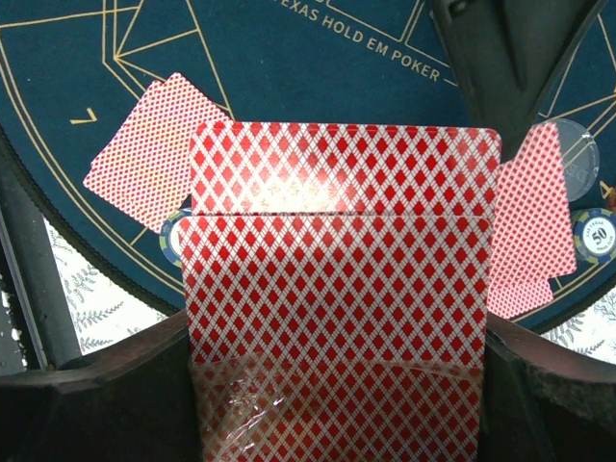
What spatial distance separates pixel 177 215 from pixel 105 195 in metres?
0.060

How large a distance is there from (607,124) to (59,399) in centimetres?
37.9

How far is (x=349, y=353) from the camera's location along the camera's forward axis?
3.40 inches

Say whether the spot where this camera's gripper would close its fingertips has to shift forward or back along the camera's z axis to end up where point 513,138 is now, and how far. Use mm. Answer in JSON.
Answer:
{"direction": "forward", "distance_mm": 33}

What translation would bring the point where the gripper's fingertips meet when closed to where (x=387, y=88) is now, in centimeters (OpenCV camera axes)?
(4.8, -12.4, 15.1)

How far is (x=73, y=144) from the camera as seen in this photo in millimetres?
294

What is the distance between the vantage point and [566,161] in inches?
11.74

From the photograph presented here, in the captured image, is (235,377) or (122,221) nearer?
(235,377)

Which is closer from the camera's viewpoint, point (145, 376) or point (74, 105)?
point (145, 376)

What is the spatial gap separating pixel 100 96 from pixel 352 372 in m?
0.284

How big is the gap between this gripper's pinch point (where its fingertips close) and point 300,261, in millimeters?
66

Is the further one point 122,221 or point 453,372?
point 122,221

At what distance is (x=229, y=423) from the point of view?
3.63 inches

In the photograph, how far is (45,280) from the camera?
0.302 meters

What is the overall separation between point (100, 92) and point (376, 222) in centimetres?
27.8

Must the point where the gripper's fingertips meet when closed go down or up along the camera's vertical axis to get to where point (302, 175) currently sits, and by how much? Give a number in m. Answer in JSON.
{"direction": "up", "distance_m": 0.031}

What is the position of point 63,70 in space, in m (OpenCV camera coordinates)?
(-0.165, -0.109, 0.293)

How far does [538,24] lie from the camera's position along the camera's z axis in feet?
0.513

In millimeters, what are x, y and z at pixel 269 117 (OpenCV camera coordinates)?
(-27, -80, 298)

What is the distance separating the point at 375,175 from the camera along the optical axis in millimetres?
82

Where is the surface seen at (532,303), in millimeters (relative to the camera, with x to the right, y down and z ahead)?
(172, 56, 305)

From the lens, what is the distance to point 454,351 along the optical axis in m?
0.083

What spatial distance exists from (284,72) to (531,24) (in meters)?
0.178

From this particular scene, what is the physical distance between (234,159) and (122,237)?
0.782 ft

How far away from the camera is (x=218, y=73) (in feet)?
0.972
